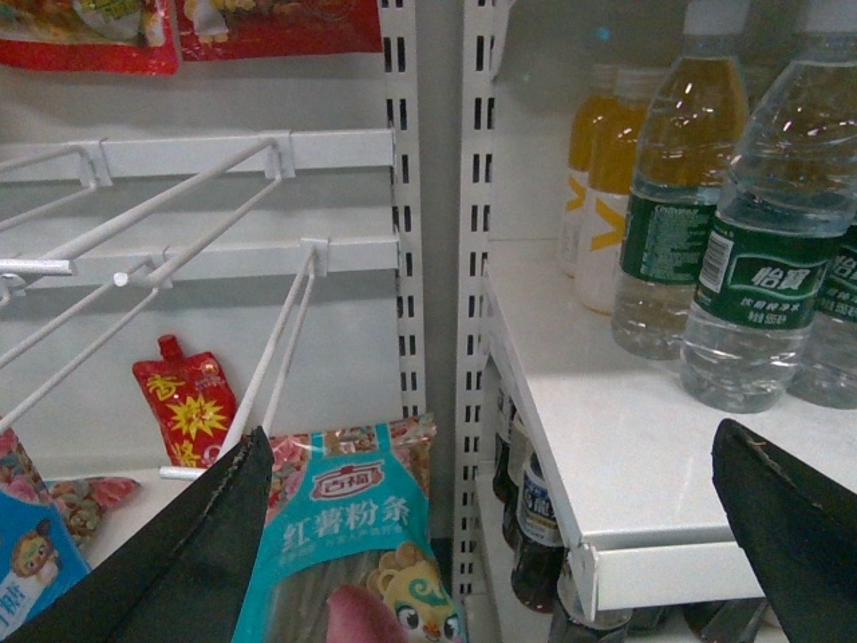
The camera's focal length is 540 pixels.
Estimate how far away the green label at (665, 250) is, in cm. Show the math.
Real size ≈ 5.1 cm
Edge pixels: (661, 281), (672, 204)
Size in the image = √((672 - 661)² + (281 - 204)²) = 78 px
Depth = focal length · real size / size in the image = 540 · 5.1 / 78 = 35.3 cm
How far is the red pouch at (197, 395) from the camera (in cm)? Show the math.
Real size ≈ 8.7 cm
Edge pixels: (154, 415), (226, 383)
Size in the image = √((226 - 154)² + (415 - 383)²) = 79 px
Depth = focal length · real size / size in the image = 540 · 8.7 / 79 = 59.5 cm
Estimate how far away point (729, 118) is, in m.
0.31
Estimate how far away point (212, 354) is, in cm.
56.9
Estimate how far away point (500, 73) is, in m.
0.47
